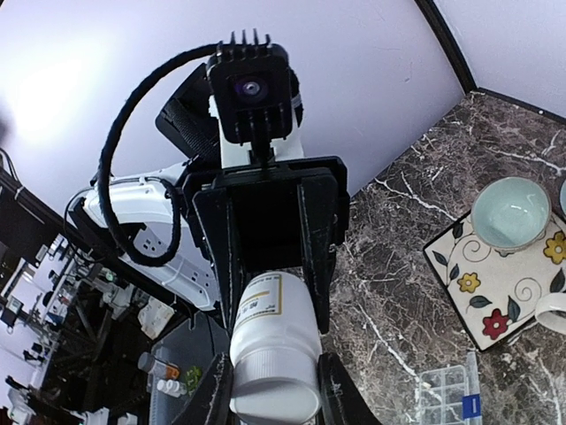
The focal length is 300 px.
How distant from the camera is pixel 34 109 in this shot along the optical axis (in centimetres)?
51.5

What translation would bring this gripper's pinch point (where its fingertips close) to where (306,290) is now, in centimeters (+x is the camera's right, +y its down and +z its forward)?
(1.3, -1.9, 3.2)

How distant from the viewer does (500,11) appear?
1.178 ft

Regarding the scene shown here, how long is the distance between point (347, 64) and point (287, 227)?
0.549 meters

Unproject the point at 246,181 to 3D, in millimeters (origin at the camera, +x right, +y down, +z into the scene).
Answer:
(-16, -17, 165)

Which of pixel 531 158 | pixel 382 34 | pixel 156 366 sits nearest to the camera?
pixel 531 158

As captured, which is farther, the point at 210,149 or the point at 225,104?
the point at 210,149

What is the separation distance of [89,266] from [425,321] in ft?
3.136

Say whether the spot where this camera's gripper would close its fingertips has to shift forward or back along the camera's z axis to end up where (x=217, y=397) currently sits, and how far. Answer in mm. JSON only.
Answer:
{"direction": "back", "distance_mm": 25}

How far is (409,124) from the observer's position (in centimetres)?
68.2

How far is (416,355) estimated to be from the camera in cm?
37.2

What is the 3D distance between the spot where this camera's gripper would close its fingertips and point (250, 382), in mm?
17

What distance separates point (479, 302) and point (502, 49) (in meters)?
0.495

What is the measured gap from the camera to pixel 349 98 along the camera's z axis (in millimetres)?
633

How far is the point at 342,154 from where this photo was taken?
69.8cm

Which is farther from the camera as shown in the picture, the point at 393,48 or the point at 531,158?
the point at 393,48

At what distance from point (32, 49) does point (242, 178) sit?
674 mm

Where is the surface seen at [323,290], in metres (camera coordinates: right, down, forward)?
(0.021, 0.034, 0.129)

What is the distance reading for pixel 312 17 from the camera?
1.749 ft

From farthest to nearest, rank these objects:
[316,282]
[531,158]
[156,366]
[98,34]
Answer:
1. [156,366]
2. [98,34]
3. [531,158]
4. [316,282]

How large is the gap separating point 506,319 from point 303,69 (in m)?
0.578

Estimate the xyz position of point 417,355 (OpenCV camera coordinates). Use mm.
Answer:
(205, 204, 370)

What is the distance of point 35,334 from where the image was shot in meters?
2.307

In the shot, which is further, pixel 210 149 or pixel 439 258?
pixel 439 258

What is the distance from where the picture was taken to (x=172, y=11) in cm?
48.6

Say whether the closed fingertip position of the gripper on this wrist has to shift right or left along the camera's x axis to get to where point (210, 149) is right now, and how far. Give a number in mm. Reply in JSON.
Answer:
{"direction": "left", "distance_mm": 52}

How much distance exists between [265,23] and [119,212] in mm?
454
